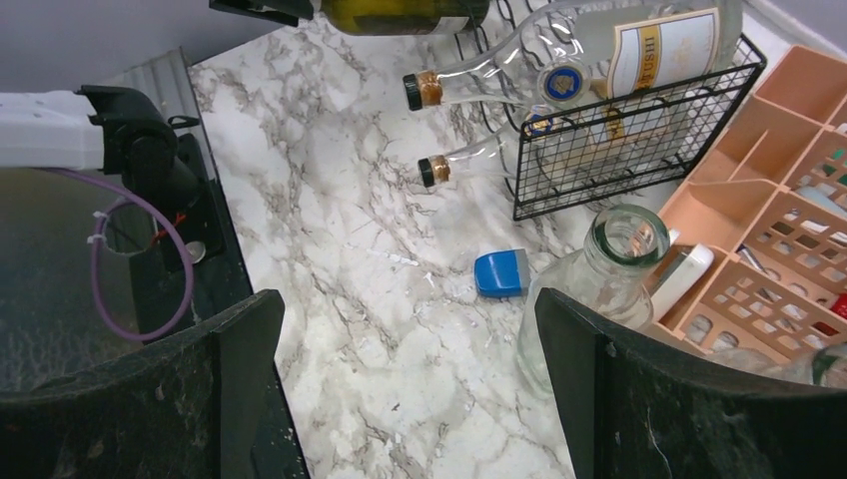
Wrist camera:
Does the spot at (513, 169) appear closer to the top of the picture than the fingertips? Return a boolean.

true

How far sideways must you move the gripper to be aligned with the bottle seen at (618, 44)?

144 millimetres to the right

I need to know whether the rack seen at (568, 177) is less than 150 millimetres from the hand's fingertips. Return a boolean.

false

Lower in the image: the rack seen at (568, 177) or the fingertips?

the fingertips

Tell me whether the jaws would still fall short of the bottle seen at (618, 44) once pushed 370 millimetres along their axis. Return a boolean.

false

